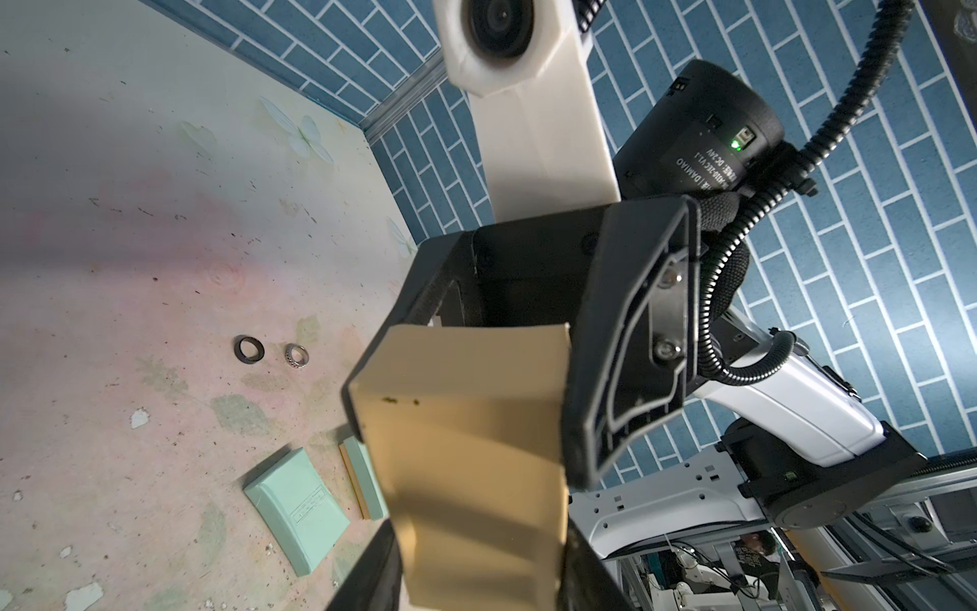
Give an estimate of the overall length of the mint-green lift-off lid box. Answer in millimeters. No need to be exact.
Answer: I'd put the mint-green lift-off lid box at 83mm.
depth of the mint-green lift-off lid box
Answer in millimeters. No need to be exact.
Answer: Looks like 279mm.
